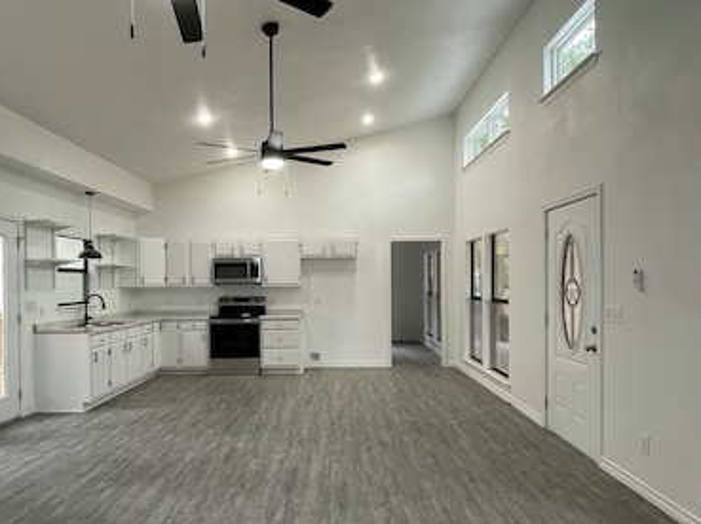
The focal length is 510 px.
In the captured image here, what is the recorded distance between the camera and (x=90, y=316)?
6.57m

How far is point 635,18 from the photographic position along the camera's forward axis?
3394mm

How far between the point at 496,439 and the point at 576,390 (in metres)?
0.77

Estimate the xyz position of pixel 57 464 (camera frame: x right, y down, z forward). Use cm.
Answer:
(-221, 153, 370)

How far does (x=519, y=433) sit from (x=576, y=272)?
1.50 metres

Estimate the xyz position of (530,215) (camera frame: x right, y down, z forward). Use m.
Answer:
(1.72, -0.43, 5.06)

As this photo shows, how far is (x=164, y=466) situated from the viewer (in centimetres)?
369

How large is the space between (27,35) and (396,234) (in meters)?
5.72

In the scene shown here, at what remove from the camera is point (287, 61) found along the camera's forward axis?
482 cm

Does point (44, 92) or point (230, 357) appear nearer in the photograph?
point (44, 92)

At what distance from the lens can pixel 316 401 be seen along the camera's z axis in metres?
5.82

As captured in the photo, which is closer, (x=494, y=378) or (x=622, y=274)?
(x=622, y=274)

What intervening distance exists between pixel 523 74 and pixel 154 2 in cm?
356

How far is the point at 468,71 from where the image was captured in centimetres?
656

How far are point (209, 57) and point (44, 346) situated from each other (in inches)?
137

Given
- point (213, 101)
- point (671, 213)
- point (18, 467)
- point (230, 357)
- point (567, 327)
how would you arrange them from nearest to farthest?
point (671, 213)
point (18, 467)
point (567, 327)
point (213, 101)
point (230, 357)

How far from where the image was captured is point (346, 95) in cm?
618

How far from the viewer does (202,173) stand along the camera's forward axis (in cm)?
825

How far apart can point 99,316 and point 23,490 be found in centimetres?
395

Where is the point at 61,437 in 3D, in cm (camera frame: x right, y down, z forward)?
(-258, 157, 438)

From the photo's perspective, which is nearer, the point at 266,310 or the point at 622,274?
the point at 622,274

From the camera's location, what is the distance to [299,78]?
5289mm

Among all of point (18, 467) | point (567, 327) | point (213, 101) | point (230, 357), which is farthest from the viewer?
point (230, 357)
